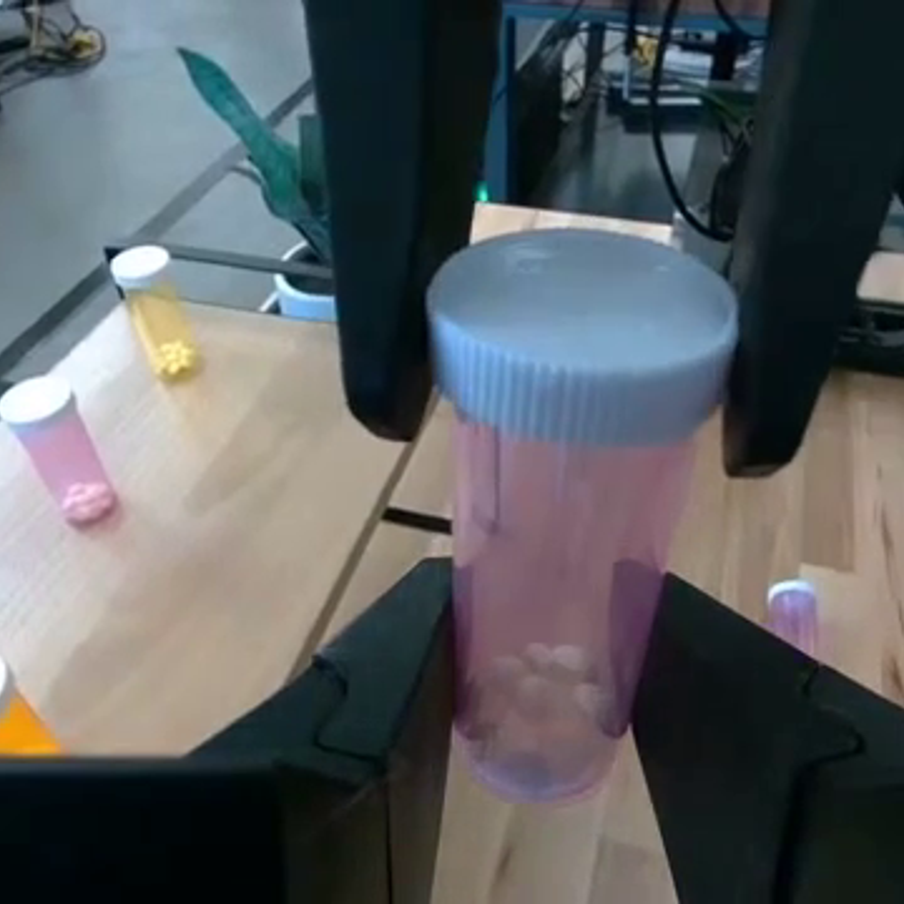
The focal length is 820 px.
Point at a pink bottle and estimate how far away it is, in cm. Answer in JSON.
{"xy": [38, 415], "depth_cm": 30.3}
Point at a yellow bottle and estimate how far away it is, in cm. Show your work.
Position in the image: (161, 327)
Opposite edges: (133, 247), (185, 375)
Span in pixels = √((185 − 133)² + (375 − 247)²) = 138 px
Real span ≈ 6.6 cm
Depth = focal length × real span / span in pixels = 820 × 6.6 / 138 = 39.2 cm
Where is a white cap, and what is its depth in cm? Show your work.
Position in the image: (586, 317)
Opposite edges: (433, 336), (737, 336)
Span in pixels = 737 − 433 = 304 px
Real span ≈ 2.7 cm
Depth = focal length × real span / span in pixels = 820 × 2.7 / 304 = 7.3 cm
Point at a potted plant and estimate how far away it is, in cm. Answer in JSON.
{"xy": [290, 174], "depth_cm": 55.0}
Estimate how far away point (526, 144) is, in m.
2.079
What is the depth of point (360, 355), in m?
0.082
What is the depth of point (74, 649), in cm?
29.8
